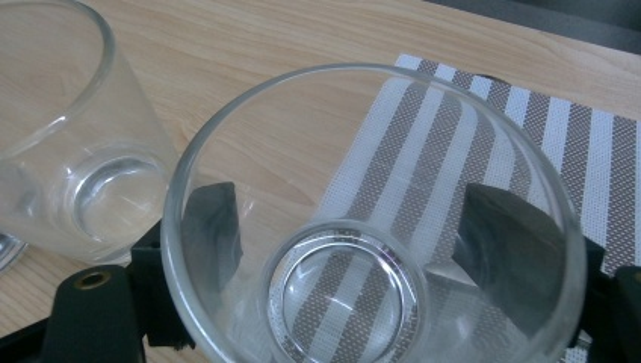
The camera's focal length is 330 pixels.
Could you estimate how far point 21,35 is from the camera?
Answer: 11.4 cm.
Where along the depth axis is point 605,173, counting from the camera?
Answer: 16.7 cm.
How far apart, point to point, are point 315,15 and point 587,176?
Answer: 19.7 cm.
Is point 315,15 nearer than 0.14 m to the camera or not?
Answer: No.
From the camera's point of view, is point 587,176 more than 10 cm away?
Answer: Yes.
